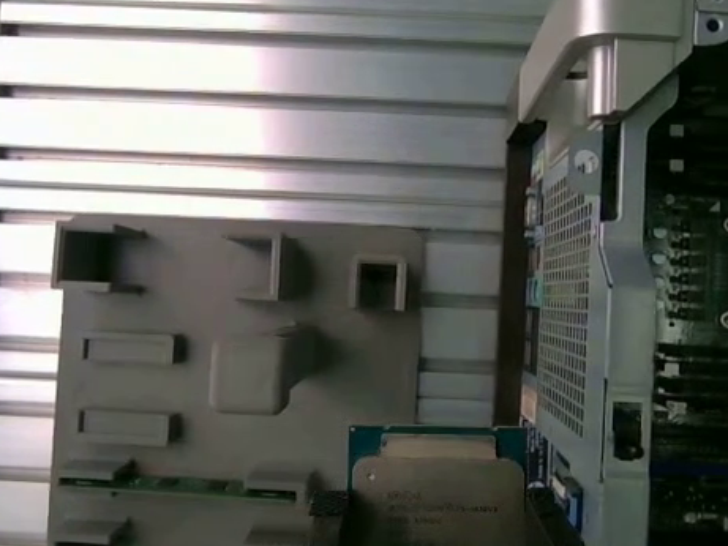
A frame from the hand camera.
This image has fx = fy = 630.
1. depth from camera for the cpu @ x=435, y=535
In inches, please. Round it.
6
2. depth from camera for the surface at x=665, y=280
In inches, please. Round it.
14
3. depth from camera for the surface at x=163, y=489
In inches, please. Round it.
14
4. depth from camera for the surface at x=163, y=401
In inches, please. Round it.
15
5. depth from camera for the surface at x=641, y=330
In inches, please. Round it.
8
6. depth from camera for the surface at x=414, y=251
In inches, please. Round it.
15
